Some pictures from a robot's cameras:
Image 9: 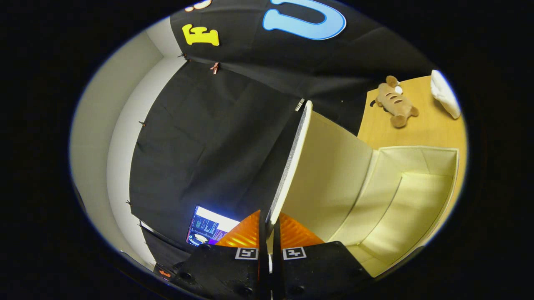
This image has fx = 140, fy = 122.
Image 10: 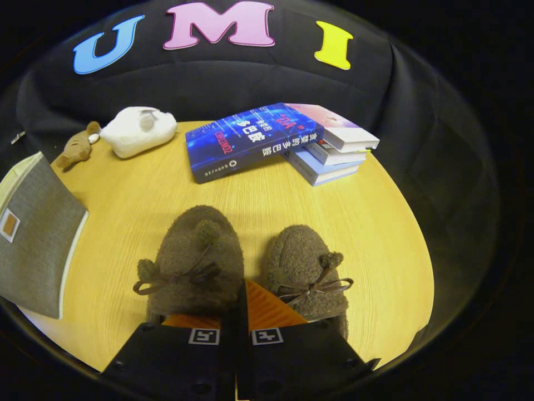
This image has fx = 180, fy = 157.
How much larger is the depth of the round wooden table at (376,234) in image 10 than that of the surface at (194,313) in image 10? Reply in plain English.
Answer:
The round wooden table at (376,234) in image 10 is more remote from the camera than the surface at (194,313) in image 10 by 21.0 centimeters.
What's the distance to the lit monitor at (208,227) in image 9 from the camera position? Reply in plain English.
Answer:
Along the camera's viewing axis, the lit monitor at (208,227) in image 9 is 75.1 centimeters out.
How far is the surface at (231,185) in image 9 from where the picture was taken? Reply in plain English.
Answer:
In camera coordinates, the surface at (231,185) in image 9 has a depth of 87.8 centimeters.
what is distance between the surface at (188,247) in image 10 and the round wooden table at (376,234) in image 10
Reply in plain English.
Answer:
The vector from the surface at (188,247) in image 10 to the round wooden table at (376,234) in image 10 has a length of 31.5 centimeters.
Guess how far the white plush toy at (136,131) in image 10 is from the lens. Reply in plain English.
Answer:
The camera is separated from the white plush toy at (136,131) in image 10 by 30.0 centimeters.
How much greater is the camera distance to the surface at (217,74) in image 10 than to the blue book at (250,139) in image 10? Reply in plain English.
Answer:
The range offset of the surface at (217,74) in image 10 beyond the blue book at (250,139) in image 10 is 12.2 centimeters.
